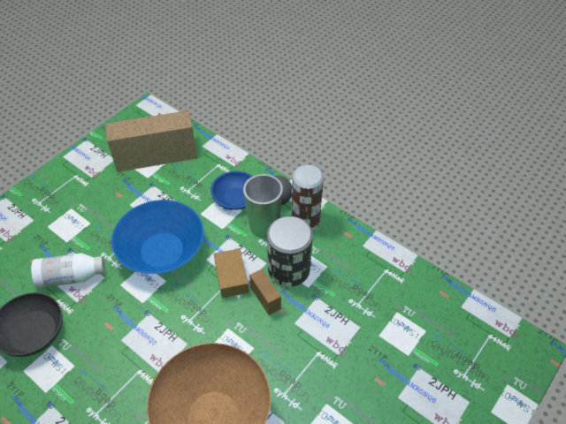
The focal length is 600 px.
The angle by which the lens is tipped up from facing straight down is 38 degrees.
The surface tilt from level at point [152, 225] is 47 degrees.
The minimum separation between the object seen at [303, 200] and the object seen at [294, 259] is 1.8 in.
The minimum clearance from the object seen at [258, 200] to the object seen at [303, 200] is 0.7 in.
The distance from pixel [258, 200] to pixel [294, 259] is 6.9 in.
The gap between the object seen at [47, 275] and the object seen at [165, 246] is 0.9 in.
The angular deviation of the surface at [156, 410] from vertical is 29 degrees.
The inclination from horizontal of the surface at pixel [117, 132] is 0 degrees.
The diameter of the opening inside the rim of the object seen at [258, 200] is 2.4 in.
